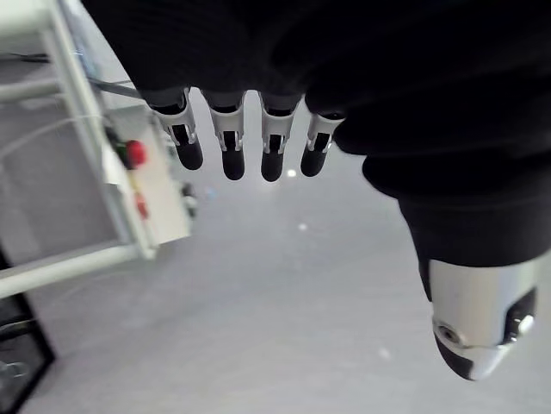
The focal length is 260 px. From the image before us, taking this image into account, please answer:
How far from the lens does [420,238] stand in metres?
0.09

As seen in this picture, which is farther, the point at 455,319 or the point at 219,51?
the point at 455,319

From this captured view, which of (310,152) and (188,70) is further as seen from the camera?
(310,152)

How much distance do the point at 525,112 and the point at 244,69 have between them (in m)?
0.06

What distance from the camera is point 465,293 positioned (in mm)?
93

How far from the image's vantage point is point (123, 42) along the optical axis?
61 mm

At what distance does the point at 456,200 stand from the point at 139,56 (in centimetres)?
8.5

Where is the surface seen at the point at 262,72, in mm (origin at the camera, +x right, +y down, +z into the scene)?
(-5, -36, 66)

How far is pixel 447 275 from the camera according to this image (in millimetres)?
94

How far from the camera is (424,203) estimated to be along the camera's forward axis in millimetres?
70

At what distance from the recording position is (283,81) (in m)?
0.07

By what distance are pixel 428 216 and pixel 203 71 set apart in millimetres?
73

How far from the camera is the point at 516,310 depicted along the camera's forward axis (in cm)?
9.0

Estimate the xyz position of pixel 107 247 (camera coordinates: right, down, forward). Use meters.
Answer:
(-0.519, 0.097, 0.769)

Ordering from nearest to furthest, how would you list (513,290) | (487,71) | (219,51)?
(487,71) → (219,51) → (513,290)

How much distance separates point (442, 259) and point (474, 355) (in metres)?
0.05

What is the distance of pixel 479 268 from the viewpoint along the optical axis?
0.08 metres

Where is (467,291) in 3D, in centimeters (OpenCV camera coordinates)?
(6.6, 2.7, 9.2)

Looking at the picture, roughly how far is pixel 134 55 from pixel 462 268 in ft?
0.38

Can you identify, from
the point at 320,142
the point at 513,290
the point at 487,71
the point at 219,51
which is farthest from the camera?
the point at 320,142

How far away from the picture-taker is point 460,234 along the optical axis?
73 mm

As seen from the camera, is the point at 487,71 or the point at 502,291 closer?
the point at 487,71

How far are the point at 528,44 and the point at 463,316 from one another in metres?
0.09
